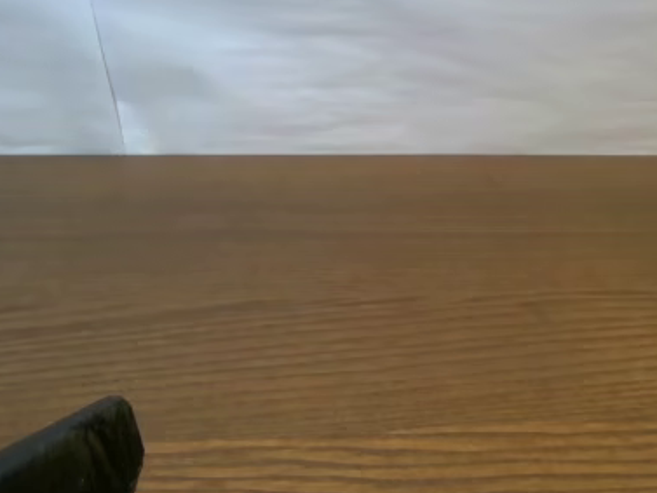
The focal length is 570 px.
The point at (122, 171) lies at roughly sixty-two centimetres from the camera.
The depth of the point at (30, 9) is fifty-eight centimetres.
Between the point at (591, 32) and the point at (108, 305), the more distant from the lens is the point at (591, 32).
